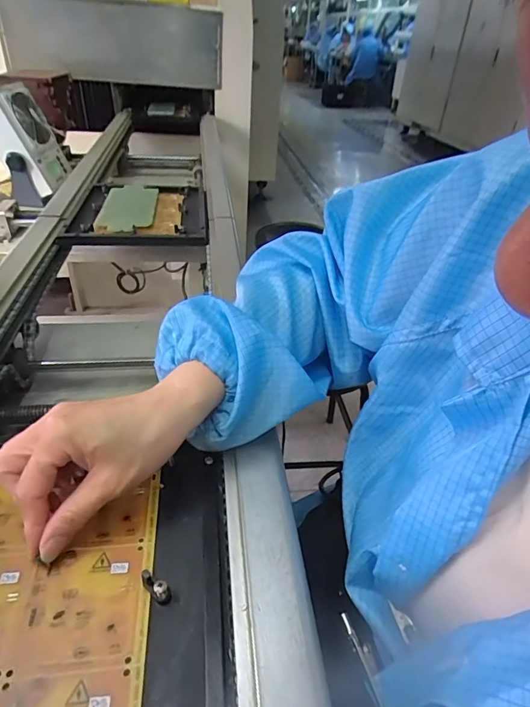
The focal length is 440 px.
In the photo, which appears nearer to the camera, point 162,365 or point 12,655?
point 12,655

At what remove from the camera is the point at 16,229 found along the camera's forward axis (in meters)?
0.931

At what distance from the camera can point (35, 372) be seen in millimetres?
561

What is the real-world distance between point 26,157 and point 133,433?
0.985 metres

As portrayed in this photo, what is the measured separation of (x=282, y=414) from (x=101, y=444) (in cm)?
13.3

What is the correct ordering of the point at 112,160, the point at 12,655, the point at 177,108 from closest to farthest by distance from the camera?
the point at 12,655, the point at 112,160, the point at 177,108

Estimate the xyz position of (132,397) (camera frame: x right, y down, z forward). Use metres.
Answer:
(-0.091, 0.030, 0.301)

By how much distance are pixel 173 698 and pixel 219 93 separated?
171.9cm

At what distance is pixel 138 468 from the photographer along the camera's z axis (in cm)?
28.2

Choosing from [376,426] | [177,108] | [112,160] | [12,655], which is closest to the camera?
[12,655]

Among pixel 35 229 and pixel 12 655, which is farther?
pixel 35 229

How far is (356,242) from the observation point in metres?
0.337

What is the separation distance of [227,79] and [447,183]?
150.3 cm

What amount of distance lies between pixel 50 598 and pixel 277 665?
0.140 meters

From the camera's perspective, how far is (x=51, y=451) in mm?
266

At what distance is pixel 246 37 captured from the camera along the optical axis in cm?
147.9

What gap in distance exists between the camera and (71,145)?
139.7cm

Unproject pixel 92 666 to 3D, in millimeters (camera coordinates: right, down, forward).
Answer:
(-94, 170, 238)

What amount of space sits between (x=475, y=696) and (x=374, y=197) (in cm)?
30.2

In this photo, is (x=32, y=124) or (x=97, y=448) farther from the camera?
(x=32, y=124)

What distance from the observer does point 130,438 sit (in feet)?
0.913

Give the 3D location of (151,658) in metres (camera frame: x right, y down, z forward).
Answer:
(-0.063, 0.169, 0.244)

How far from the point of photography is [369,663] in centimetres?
26.0
